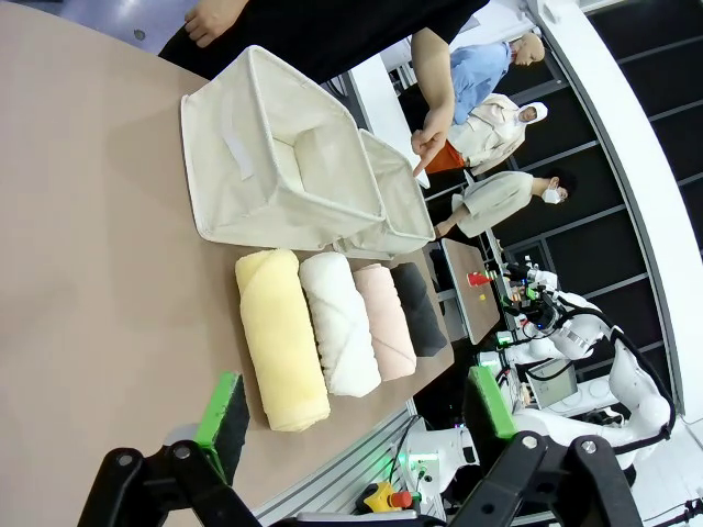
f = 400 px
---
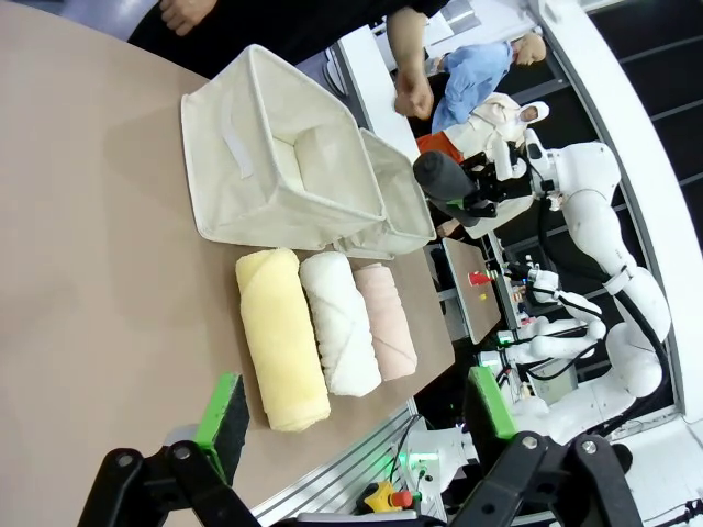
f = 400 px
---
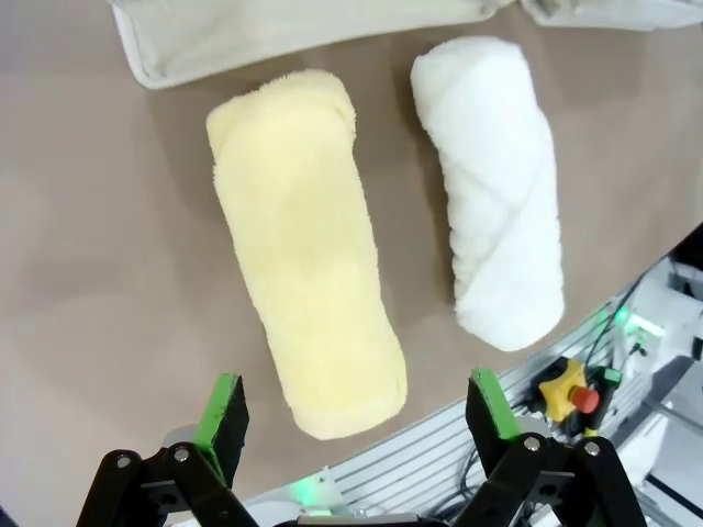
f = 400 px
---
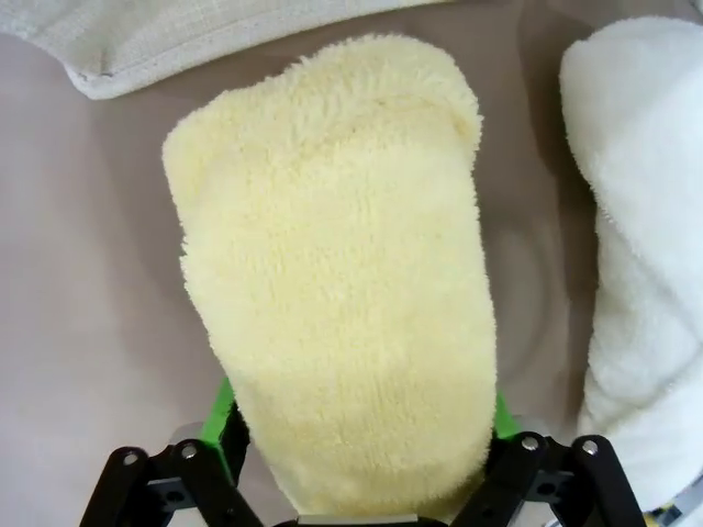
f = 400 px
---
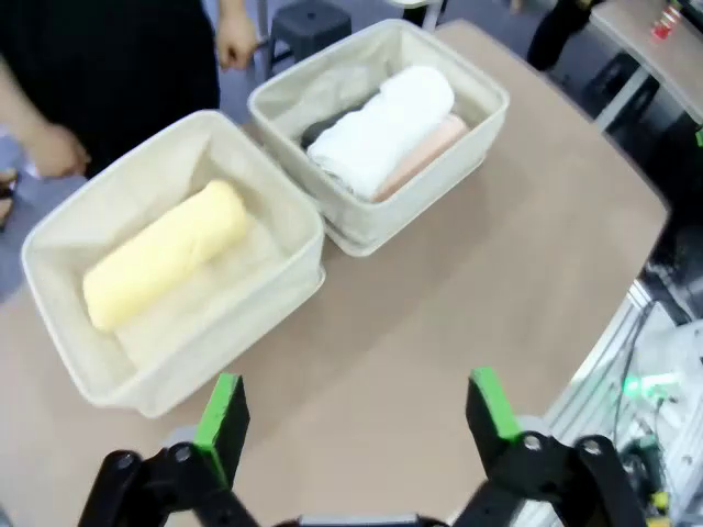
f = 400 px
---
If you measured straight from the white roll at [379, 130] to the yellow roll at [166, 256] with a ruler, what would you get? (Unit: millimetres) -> 271 mm.
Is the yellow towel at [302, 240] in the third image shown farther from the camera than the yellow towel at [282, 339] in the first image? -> No.
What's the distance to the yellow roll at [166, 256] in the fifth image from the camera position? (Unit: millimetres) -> 411 mm.
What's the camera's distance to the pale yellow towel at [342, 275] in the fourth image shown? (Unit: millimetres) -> 81 mm.
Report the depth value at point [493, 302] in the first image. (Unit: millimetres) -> 2803 mm.
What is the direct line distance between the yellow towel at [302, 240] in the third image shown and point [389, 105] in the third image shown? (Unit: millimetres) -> 132 mm.
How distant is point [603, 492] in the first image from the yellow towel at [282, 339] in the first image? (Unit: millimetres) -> 391 mm.
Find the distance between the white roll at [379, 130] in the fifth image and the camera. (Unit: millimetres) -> 406 mm.
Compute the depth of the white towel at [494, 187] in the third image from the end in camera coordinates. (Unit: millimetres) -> 227 mm.
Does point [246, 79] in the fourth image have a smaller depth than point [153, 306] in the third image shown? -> Yes.
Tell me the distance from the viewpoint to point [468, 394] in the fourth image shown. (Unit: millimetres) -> 90 mm.
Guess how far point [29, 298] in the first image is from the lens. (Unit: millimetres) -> 247 mm.
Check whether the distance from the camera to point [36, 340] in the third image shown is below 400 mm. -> Yes.
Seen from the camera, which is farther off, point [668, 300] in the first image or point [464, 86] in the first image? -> Point [668, 300] in the first image.
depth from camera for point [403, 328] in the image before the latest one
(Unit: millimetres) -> 84 mm.
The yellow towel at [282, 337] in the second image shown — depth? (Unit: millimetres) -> 435 mm.
